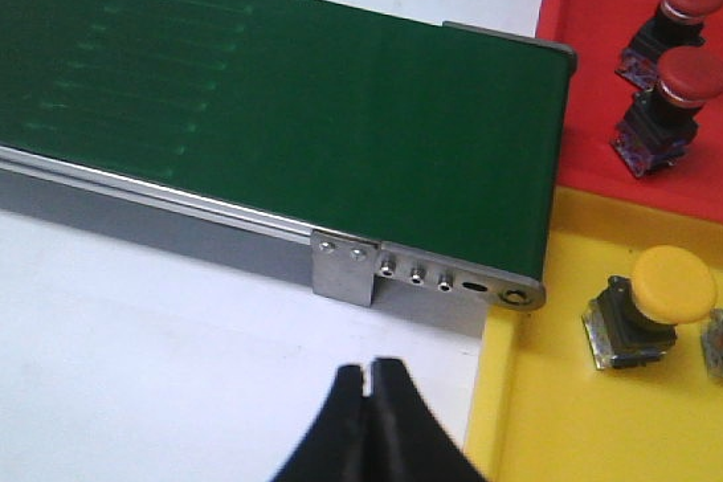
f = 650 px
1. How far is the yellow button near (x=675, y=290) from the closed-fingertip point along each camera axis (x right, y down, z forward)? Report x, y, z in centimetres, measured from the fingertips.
[13.4, -0.7, 17.5]
